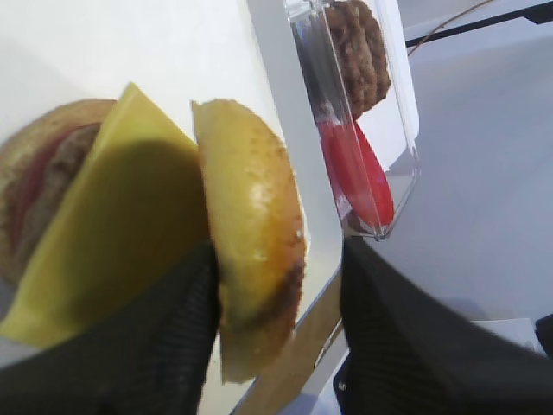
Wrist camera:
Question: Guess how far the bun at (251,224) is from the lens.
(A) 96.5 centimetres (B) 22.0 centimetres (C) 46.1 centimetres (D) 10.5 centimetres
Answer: D

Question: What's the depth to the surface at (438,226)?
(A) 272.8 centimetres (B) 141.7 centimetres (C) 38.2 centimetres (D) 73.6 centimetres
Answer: B

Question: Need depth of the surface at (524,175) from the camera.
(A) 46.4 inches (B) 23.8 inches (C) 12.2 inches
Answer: A

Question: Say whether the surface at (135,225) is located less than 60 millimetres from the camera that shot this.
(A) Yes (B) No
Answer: B

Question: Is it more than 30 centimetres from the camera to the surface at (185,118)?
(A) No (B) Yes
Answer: A

